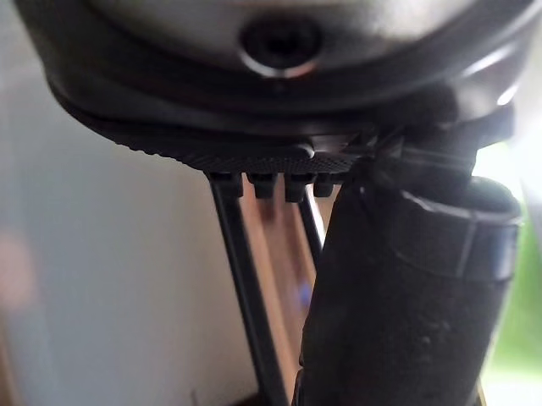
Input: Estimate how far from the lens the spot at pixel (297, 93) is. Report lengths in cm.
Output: 4.9
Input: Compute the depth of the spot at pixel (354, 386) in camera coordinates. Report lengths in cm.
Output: 6.0
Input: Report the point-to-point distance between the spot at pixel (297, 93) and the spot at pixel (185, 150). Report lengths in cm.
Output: 3.4
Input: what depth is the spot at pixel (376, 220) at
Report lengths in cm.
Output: 5.3
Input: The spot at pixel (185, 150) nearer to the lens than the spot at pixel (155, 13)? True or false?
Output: False.
